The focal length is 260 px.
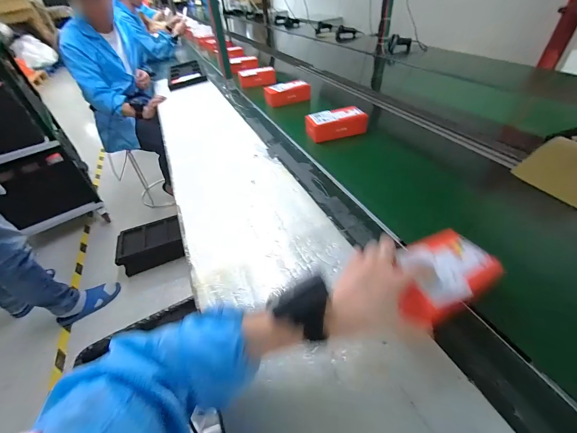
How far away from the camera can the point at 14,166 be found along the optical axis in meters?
1.389

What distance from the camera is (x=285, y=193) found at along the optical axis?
66.0 cm

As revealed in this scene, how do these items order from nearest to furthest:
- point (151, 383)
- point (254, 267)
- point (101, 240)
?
point (151, 383) < point (254, 267) < point (101, 240)

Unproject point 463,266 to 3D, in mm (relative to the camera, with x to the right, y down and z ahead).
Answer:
(255, 74, 387)

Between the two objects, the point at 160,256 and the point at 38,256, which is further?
the point at 38,256

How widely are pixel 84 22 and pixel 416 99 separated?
1692 millimetres

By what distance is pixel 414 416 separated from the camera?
0.322 m

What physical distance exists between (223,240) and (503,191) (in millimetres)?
790

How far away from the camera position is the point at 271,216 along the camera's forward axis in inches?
23.75

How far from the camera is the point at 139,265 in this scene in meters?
1.368

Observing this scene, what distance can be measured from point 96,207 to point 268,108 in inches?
54.07

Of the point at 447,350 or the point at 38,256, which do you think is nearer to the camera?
the point at 447,350

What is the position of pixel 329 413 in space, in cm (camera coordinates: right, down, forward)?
(5.2, 25.2, 33.9)

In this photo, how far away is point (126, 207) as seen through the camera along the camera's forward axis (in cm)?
177.2

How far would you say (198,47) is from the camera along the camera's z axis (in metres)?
2.338

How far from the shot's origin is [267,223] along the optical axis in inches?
23.24

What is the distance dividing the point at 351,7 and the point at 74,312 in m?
2.619

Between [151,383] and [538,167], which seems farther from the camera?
[538,167]

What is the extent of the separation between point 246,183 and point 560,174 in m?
0.813

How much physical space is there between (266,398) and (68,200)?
6.040ft

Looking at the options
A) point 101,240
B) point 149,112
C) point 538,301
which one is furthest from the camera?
point 101,240

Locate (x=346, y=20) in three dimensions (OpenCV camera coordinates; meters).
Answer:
(0.461, -1.548, 2.087)

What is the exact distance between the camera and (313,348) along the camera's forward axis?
392 millimetres
